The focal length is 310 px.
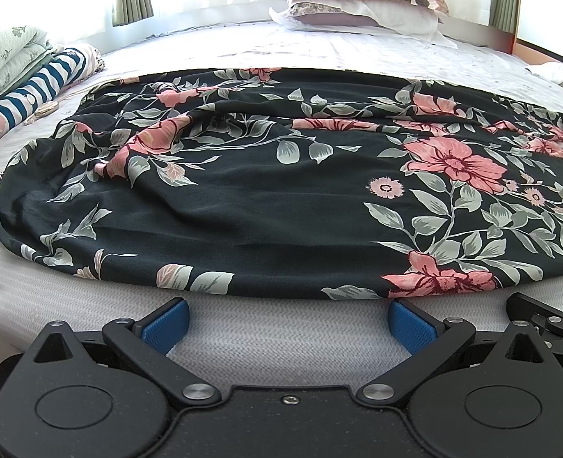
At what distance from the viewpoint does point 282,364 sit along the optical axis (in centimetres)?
12.5

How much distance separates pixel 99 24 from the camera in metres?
1.16

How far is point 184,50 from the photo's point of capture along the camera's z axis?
814 millimetres

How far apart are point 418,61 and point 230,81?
1.691ft

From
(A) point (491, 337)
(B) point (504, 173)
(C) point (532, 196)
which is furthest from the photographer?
(B) point (504, 173)

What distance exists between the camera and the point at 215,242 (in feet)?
0.58

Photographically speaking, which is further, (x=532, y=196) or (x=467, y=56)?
(x=467, y=56)

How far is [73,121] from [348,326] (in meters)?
0.36

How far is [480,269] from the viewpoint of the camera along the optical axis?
5.96 inches

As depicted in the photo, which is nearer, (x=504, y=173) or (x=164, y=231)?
(x=164, y=231)

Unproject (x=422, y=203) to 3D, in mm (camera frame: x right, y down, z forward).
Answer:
(100, -18, 202)

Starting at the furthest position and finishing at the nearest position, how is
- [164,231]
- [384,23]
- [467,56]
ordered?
[384,23] > [467,56] > [164,231]

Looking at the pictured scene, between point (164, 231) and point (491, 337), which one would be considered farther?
point (164, 231)

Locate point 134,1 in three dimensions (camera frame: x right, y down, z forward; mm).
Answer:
(-827, -1251, 1195)

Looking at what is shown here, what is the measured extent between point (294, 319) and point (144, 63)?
0.88m

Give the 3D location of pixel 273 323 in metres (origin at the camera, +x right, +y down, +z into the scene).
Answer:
(-0.004, 0.045, 0.140)

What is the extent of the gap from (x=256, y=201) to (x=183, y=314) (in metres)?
0.10

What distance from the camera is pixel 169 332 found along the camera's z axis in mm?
115

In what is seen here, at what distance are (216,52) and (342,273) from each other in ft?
2.48

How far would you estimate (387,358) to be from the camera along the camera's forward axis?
12.4 cm

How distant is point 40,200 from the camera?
217 millimetres

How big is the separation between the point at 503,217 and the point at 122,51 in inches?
62.83

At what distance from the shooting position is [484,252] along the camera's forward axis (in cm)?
16.8
